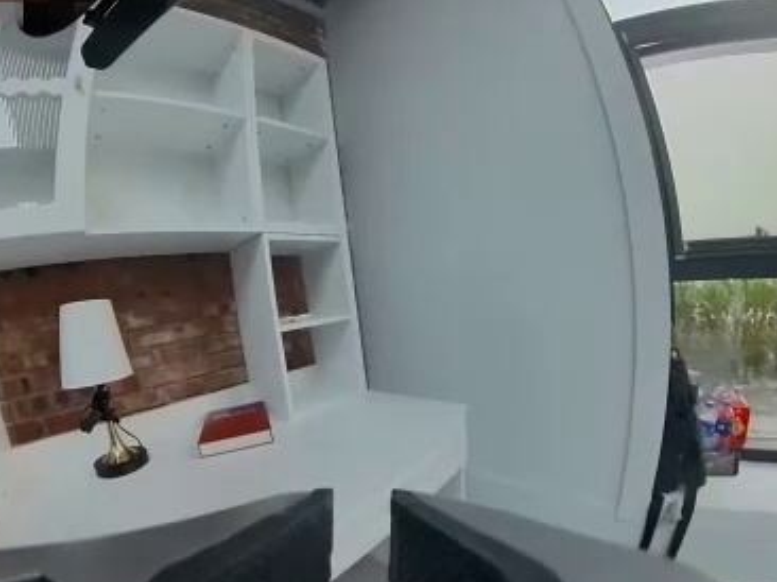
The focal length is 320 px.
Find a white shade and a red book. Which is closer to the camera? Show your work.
White shade: at (96, 355), depth ≈ 54.2 cm
Red book: at (236, 423), depth ≈ 76.8 cm
Comparison: 54.2 < 76.8
Closer: white shade
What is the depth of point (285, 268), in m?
1.165
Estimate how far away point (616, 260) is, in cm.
72.4
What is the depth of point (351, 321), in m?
1.022
